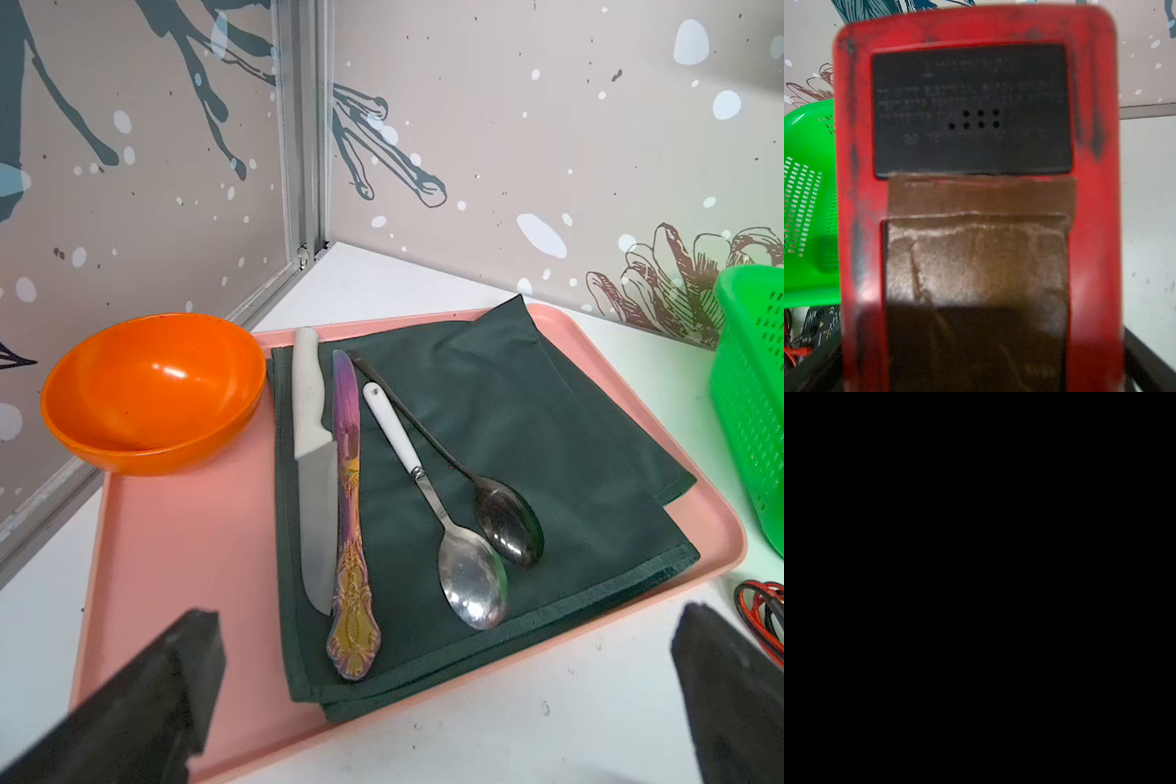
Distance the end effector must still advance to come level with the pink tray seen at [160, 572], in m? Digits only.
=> 0.113
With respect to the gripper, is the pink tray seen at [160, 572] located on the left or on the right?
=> left
